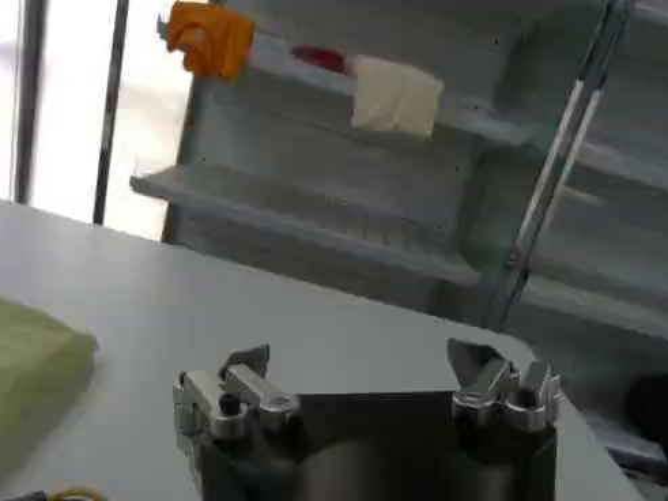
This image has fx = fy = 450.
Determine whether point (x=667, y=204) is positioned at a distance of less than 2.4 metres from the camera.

Yes.

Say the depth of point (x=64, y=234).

I'd estimate 54.9 centimetres.

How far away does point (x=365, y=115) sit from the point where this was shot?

Maybe 105.0 centimetres.

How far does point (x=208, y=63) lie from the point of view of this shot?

Around 103.2 centimetres.

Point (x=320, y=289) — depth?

Roughly 59.8 centimetres from the viewpoint.

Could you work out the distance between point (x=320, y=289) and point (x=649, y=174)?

It's about 94.0 centimetres.

